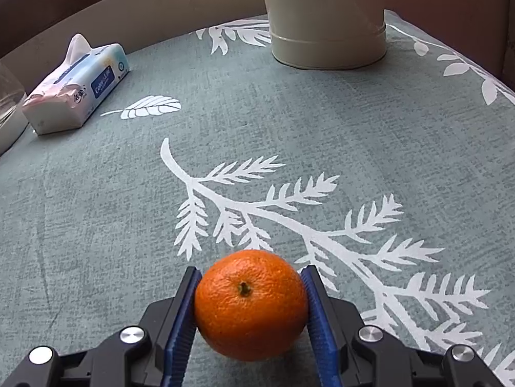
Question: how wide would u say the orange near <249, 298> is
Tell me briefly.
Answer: Somewhere near 3.6 cm.

